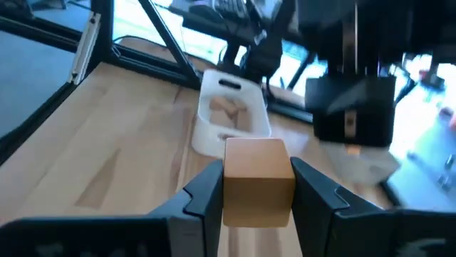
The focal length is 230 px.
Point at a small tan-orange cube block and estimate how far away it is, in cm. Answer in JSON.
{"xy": [258, 175], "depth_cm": 9.2}
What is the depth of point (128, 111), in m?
0.460
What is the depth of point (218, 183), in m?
0.084
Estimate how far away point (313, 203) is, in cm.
7.3
